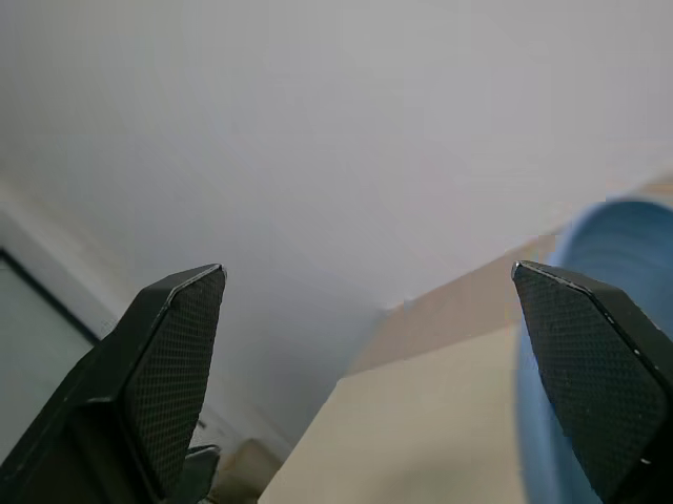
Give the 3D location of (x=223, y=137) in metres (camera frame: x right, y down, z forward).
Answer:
(-0.208, -0.225, 0.812)

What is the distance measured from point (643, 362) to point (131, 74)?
0.947 metres

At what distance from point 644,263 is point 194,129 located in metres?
0.815

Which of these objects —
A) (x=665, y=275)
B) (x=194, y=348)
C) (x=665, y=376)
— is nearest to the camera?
(x=665, y=376)

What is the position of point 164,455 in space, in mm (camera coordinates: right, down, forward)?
(-27, 33, 67)

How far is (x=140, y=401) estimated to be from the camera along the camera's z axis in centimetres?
6.0

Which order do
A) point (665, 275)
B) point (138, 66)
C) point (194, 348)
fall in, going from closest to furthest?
point (194, 348), point (665, 275), point (138, 66)

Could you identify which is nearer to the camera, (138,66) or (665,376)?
(665,376)

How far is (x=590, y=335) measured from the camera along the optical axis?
7.3cm

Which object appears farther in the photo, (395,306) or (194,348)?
(395,306)

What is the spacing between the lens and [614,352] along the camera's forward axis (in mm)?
67

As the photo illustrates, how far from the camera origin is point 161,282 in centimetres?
7.9

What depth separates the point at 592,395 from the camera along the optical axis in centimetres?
7.2

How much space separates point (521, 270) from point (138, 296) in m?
0.087

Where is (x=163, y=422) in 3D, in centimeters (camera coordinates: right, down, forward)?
(-2.7, 2.8, 6.7)

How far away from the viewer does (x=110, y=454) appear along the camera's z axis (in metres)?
0.059

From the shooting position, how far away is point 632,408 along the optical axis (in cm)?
6.3

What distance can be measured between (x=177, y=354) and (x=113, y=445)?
0.018 m

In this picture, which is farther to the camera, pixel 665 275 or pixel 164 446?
pixel 665 275

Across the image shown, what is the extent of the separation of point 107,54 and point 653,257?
3.108 feet

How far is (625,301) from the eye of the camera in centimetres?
7.2

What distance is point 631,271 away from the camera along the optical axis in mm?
160

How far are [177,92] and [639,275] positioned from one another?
2.723 ft
